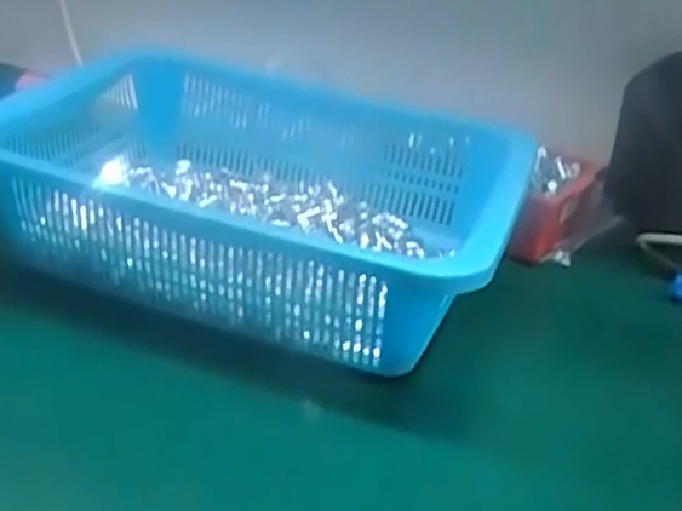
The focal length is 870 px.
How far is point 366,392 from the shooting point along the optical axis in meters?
0.500

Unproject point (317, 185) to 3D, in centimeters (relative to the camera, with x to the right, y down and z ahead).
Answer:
(-1.6, -4.9, 61.3)

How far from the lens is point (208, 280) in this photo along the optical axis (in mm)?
479

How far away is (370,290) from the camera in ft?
1.439

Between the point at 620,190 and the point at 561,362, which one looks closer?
the point at 561,362

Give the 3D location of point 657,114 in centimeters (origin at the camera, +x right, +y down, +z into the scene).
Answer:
(22.4, -10.0, 61.8)

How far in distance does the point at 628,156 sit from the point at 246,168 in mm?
288

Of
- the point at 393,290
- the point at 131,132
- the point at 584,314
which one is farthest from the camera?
the point at 131,132

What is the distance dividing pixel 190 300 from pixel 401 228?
18.6 cm

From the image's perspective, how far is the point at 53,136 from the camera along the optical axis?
564 mm

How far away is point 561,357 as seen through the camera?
584 millimetres

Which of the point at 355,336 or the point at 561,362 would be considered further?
the point at 561,362

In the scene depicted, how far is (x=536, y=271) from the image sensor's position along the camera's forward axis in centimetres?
62.5

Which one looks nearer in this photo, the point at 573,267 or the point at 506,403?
the point at 506,403

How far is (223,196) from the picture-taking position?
585 mm

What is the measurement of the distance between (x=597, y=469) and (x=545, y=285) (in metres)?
0.134

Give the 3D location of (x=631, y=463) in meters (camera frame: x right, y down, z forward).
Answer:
(0.189, 0.135, 0.565)

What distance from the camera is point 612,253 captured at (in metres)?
0.638

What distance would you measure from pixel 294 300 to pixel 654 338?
27.1 centimetres

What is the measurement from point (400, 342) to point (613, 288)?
0.710ft

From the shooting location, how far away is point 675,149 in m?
0.609

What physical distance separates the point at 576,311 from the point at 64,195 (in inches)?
13.70

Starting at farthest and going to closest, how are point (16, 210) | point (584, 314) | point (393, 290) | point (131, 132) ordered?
point (131, 132) > point (584, 314) > point (16, 210) > point (393, 290)
